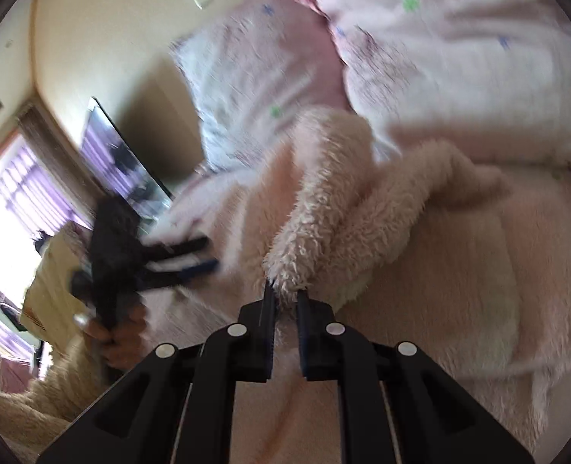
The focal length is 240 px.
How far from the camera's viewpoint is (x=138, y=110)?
675 millimetres

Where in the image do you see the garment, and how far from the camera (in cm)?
(476, 263), 14.6 cm

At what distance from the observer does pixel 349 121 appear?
148mm

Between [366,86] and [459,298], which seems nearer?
[459,298]

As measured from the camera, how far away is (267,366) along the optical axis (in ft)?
0.21

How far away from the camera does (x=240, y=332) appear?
0.243 ft

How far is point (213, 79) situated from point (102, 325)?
1.293ft

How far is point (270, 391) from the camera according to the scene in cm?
17.6

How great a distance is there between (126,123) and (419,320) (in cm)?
111.4

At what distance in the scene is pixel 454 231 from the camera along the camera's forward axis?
0.566ft

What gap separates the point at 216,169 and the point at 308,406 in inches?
18.25

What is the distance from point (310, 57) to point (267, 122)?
0.430 feet

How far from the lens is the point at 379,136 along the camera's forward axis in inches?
12.16

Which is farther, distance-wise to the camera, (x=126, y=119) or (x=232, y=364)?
(x=126, y=119)

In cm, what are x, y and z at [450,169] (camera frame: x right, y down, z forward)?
(13.6, -5.1, 15.4)

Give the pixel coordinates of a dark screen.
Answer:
[121, 161]

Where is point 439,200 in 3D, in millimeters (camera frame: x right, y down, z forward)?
(146, -30, 187)

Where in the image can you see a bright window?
[15,214]

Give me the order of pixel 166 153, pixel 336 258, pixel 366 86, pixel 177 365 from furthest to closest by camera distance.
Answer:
1. pixel 166 153
2. pixel 366 86
3. pixel 336 258
4. pixel 177 365

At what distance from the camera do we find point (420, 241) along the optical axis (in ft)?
0.61
